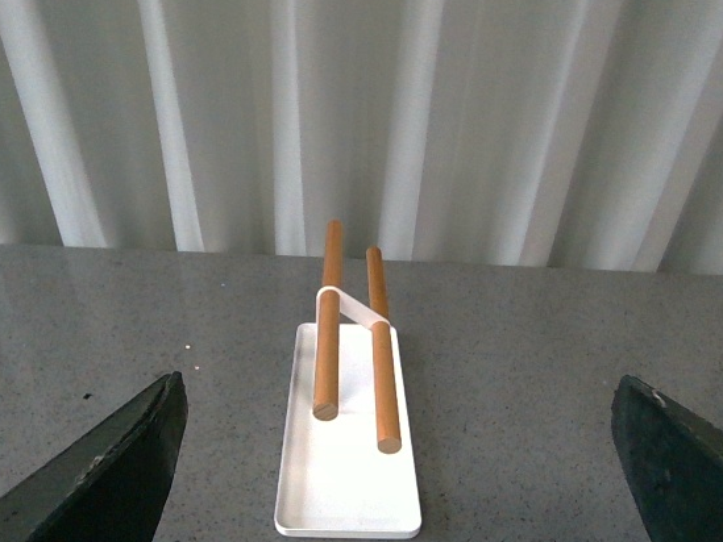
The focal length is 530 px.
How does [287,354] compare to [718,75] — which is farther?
[718,75]

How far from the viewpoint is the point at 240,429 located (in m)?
0.449

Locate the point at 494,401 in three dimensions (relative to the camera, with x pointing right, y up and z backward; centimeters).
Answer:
(12.5, -12.4, -49.6)

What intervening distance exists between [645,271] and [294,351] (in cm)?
52.4

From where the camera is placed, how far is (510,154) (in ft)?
2.225

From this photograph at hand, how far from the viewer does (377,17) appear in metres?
0.596

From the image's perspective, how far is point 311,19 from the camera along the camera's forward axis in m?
0.573

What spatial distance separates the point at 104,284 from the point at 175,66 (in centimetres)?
27.7

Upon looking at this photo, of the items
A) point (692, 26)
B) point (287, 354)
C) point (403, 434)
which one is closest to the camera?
point (403, 434)

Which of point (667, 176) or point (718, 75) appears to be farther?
point (667, 176)

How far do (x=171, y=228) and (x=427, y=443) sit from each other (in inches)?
19.33

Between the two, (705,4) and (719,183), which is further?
(719,183)

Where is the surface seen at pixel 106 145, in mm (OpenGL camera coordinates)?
(-332, 163, -674)

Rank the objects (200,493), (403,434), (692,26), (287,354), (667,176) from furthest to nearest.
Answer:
(667,176) → (692,26) → (287,354) → (403,434) → (200,493)

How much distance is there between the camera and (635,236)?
712 millimetres

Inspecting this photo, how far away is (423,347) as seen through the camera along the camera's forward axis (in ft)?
1.852

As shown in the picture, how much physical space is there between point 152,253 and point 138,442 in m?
0.696

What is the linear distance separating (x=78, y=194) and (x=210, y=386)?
1.186 feet

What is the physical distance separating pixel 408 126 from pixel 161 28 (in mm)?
295

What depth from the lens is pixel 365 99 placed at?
2.119ft

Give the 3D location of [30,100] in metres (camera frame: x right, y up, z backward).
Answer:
(-0.391, 0.202, -0.611)

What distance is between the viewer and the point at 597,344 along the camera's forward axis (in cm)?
58.8

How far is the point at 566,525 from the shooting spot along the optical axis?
0.383 metres
